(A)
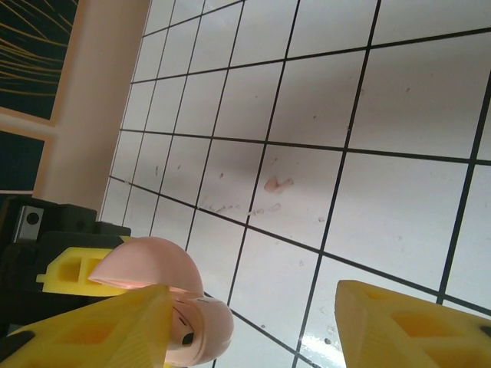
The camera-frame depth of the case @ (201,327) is 9.7 centimetres.
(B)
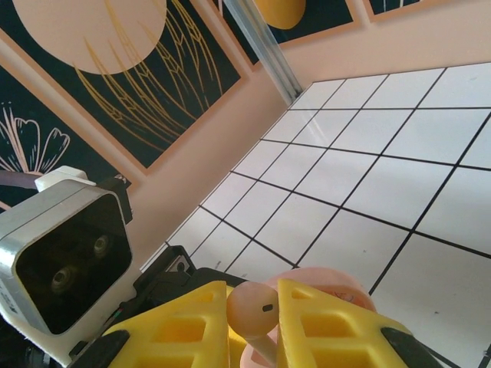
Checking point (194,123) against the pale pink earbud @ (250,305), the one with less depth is the pale pink earbud @ (250,305).
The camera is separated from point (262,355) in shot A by 31.3 centimetres.
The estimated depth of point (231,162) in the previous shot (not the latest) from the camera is 38.9 centimetres.
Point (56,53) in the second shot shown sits 52.5 centimetres from the camera.
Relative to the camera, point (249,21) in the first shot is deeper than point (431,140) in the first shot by 17.0 centimetres.
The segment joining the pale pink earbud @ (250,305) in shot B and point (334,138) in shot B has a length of 48.1 centimetres.
